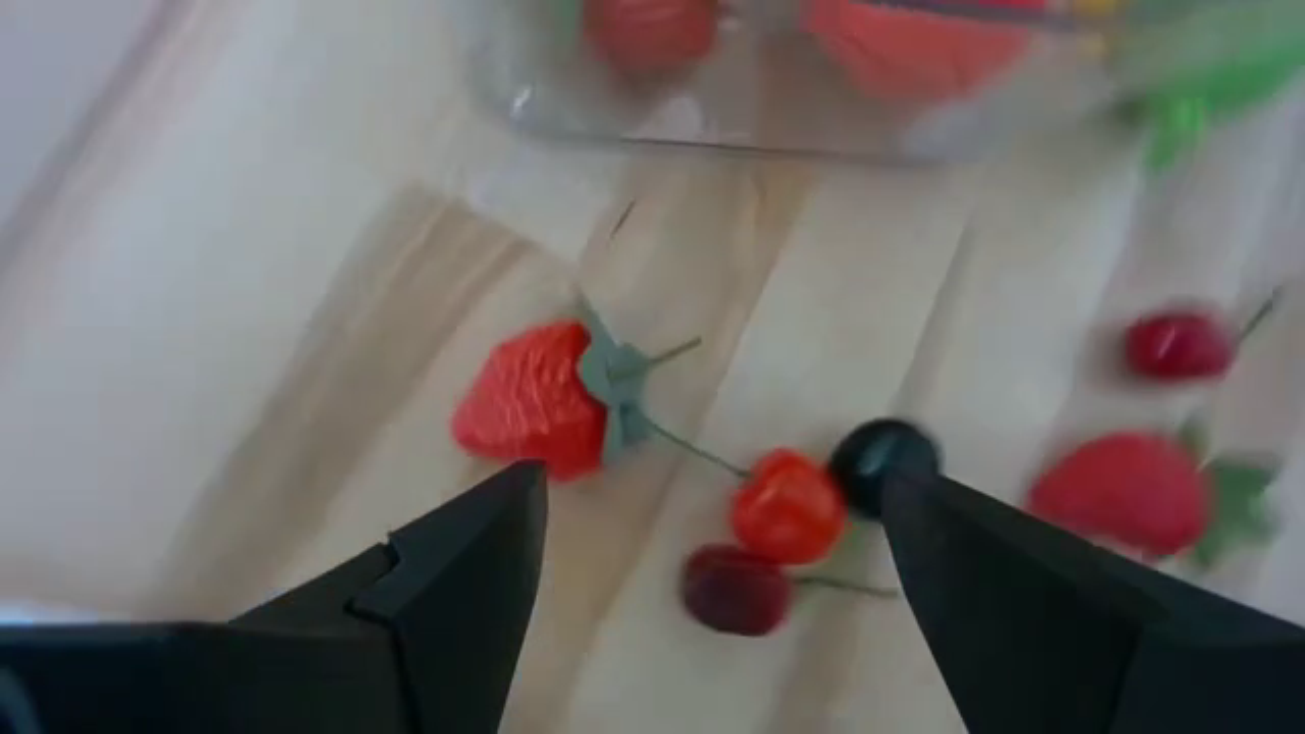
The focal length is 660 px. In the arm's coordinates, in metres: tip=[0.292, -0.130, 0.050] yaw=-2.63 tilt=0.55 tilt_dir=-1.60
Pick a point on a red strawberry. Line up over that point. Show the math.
Red strawberry: at (1122, 492)
Spot straight below the gripper: (642, 477)
Gap right in the image ≈ 0.110 m
Gap up in the image ≈ -0.004 m
Image right, in the arm's axes = (cos(yaw), sin(yaw)) = (cos(-2.63), sin(-2.63)) = (-0.872, -0.490)
Image up, in the arm's axes = (-sin(yaw), cos(yaw)) = (0.490, -0.872)
Move = gap right × image right + gap up × image up = 0.110 × (-0.872, -0.490) + (-0.004) × (0.490, -0.872) = (-0.098, -0.050) m
New position = tip + move = (0.292, -0.130) + (-0.098, -0.050) = (0.194, -0.180) m
Distance to move = √((-0.098)² + (-0.050)²) = 0.110 m
Lined up before moving (within 0.02 m)? 0.110 ≥ 0.02, so no
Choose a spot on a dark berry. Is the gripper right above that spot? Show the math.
Dark berry: at (885, 449)
Spot straight below the gripper: (642, 477)
Gap right in the image ≈ 0.050 m
Gap up in the image ≈ 0.006 m
Image right, in the arm's axes = (cos(yaw), sin(yaw)) = (cos(-2.63), sin(-2.63)) = (-0.872, -0.490)
Image up, in the arm's axes = (-sin(yaw), cos(yaw)) = (0.490, -0.872)
Move = gap right × image right + gap up × image up = 0.050 × (-0.872, -0.490) + 0.006 × (0.490, -0.872) = (-0.041, -0.030) m
New position = tip + move = (0.292, -0.130) + (-0.041, -0.030) = (0.251, -0.160) m
Distance to move = √((-0.041)² + (-0.030)²) = 0.051 m
Lined up (within 0.02 m)? 0.051 ≥ 0.02, so no
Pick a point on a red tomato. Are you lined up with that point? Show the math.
Red tomato: at (790, 510)
Spot straight below the gripper: (642, 477)
Gap right in the image ≈ 0.027 m
Gap up in the image ≈ -0.007 m
Image right, in the arm's axes = (cos(yaw), sin(yaw)) = (cos(-2.63), sin(-2.63)) = (-0.872, -0.490)
Image up, in the arm's axes = (-sin(yaw), cos(yaw)) = (0.490, -0.872)
Move = gap right × image right + gap up × image up = 0.027 × (-0.872, -0.490) + (-0.007) × (0.490, -0.872) = (-0.027, -0.007) m
New position = tip + move = (0.292, -0.130) + (-0.027, -0.007) = (0.265, -0.137) m
Distance to move = √((-0.027)² + (-0.007)²) = 0.028 m
Lined up (within 0.02 m)? 0.028 ≥ 0.02, so no
